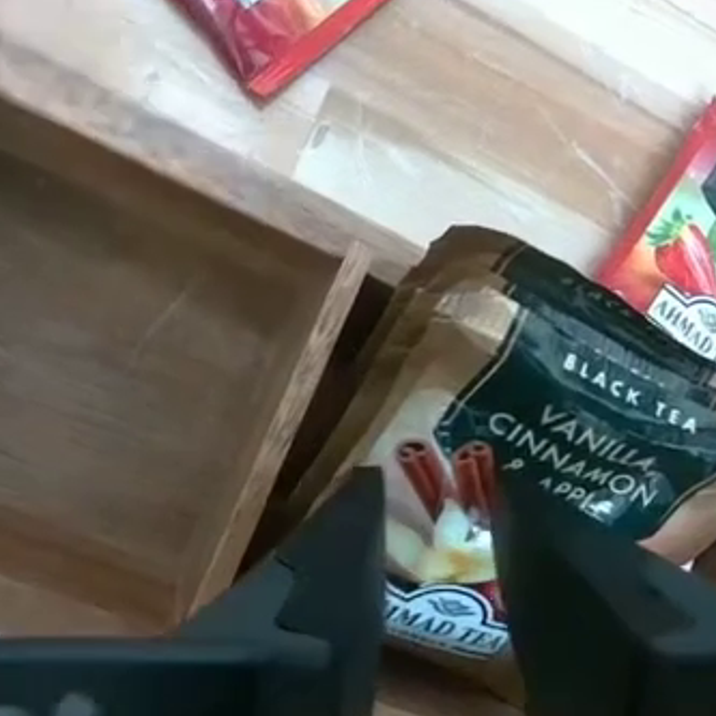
Query: Calculate the gripper-frame translation, excluding approach, that aligns the gripper with the wooden tray located at <5, 390>.
Result: Needs 0.083 m left and 0.005 m up to point at the wooden tray located at <5, 390>.
Query: Given the gripper's current pointing direction, how far ahead of the fingertips is the wooden tray located at <5, 390>?
Result: Estimated 0.030 m.
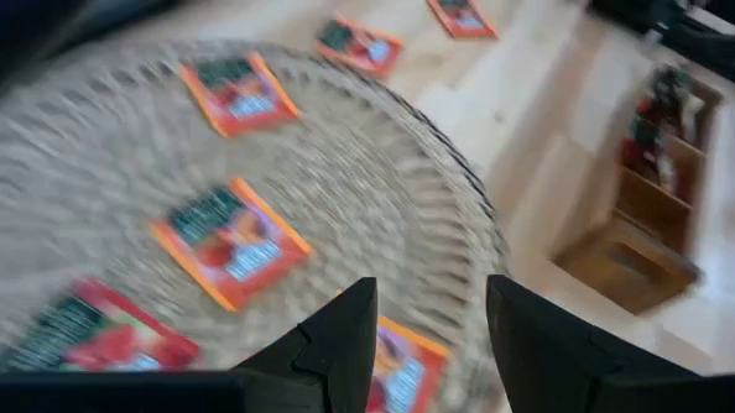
Query: Calculate the gripper-frame translation, excluding approach, that aligns the gripper with the red sachet located at <399, 374>.
Result: Needs 0.010 m left and 0.102 m down to point at the red sachet located at <399, 374>.
Query: Given the gripper's current pointing direction, how far ahead of the fingertips is the red sachet located at <399, 374>?
Result: Estimated 0.089 m.
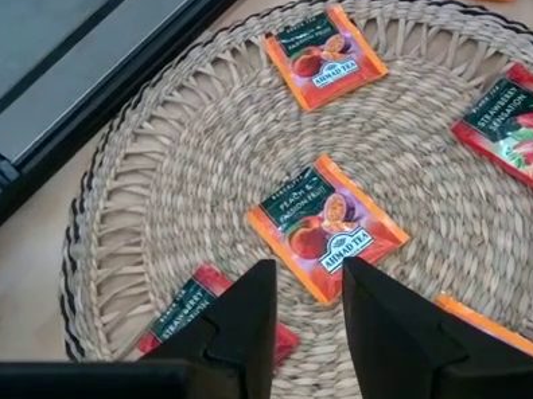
Query: Given the gripper's current pointing direction, how far ahead of the fingertips is the orange sachet located at <326, 227>?
Result: Estimated 0.141 m.
